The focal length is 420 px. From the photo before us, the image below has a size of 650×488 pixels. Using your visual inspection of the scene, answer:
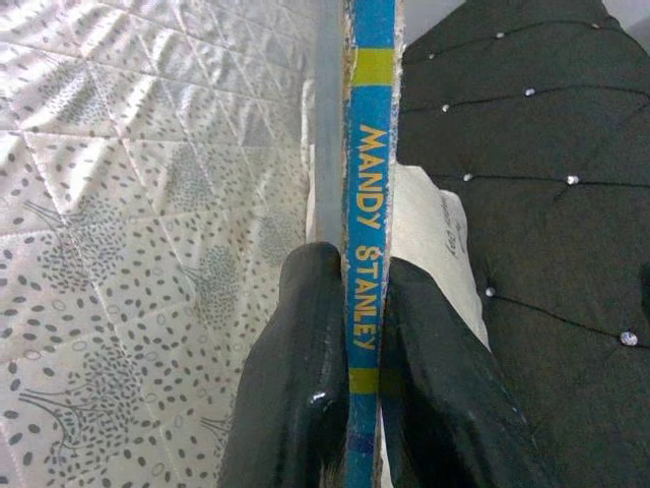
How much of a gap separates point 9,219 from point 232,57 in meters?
0.473

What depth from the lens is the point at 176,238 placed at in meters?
0.469

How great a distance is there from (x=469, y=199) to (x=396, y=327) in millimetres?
841

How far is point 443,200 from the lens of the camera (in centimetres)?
75.1

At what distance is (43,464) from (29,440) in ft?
0.065

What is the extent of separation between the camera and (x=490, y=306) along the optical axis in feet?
2.364

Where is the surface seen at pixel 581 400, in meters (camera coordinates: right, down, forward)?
(0.347, 0.214, 0.569)

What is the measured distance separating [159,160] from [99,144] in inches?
2.76

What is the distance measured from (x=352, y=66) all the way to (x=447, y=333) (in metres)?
0.046

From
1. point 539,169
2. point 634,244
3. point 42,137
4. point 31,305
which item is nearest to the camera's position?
point 31,305

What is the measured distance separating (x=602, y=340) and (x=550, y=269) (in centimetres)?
13.6

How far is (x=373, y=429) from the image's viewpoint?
8.6cm

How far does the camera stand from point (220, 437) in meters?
0.419

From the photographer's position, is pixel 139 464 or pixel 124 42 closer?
pixel 139 464

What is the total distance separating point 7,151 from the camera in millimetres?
366

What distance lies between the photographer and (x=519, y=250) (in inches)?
28.90

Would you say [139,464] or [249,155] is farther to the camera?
[249,155]

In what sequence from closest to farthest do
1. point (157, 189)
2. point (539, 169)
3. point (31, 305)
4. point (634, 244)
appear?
1. point (31, 305)
2. point (157, 189)
3. point (634, 244)
4. point (539, 169)

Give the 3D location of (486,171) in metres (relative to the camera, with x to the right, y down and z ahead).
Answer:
(0.328, -0.153, 0.861)

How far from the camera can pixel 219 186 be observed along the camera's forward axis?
1.829 ft

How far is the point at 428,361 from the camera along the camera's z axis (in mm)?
62

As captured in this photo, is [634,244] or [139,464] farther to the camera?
[634,244]

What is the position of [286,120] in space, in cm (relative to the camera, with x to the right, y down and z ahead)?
(-7.9, -22.8, 76.0)
